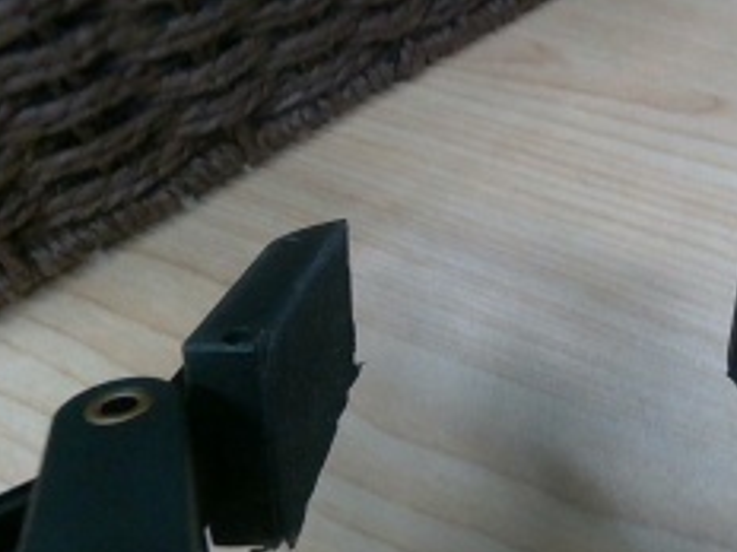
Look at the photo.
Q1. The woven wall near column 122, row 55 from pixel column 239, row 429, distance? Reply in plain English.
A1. distance from the woven wall near column 122, row 55 to pixel column 239, row 429 is roughly 9.0 cm

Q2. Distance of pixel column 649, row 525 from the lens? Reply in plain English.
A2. From where the picture was taken, pixel column 649, row 525 is about 12.7 cm away.

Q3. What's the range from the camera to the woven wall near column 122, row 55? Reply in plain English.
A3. Looking through the camera, the woven wall near column 122, row 55 is about 13.4 cm away.

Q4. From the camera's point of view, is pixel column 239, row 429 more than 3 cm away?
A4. yes

